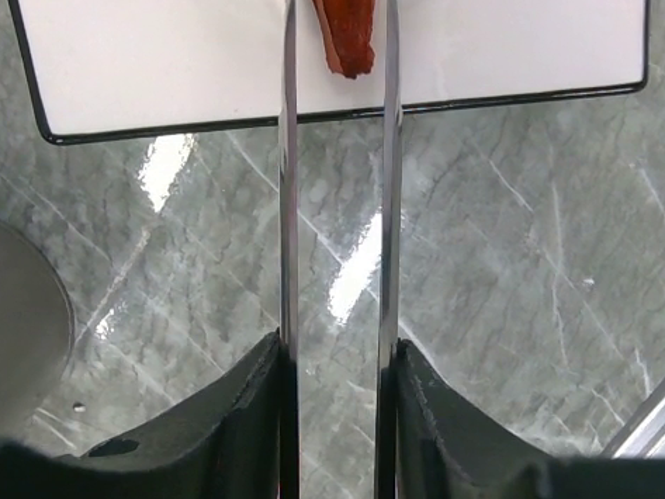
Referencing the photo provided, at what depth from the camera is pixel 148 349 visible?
25.1cm

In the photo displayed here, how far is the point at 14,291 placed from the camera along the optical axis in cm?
21.0

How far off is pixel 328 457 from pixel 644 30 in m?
0.233

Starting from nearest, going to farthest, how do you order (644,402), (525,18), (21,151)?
(525,18) < (21,151) < (644,402)

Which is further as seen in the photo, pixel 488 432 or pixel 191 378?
pixel 191 378

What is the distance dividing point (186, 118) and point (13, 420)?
127mm

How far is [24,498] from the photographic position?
3.6cm

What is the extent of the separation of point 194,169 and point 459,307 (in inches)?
5.15

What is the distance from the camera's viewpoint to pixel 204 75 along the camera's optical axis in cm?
19.6

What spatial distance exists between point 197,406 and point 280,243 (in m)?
0.142

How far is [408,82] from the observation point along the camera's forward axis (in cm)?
20.1

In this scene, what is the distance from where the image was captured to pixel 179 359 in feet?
0.830

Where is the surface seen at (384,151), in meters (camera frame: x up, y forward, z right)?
(0.039, 0.223, 0.021)

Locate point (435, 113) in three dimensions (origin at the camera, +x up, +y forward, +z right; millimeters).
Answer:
(55, 223, 41)

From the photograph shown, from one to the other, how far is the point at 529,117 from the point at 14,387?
0.726 ft

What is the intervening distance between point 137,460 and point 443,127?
18.9 centimetres

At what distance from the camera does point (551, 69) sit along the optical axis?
198 mm

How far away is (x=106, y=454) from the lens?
0.231 ft

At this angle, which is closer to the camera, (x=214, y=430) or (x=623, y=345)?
(x=214, y=430)

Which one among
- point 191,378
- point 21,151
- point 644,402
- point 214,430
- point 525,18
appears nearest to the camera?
point 214,430

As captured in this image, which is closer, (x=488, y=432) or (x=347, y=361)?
(x=488, y=432)

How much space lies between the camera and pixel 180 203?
0.753 ft

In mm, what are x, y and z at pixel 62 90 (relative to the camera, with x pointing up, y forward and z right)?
(52, 190, -89)
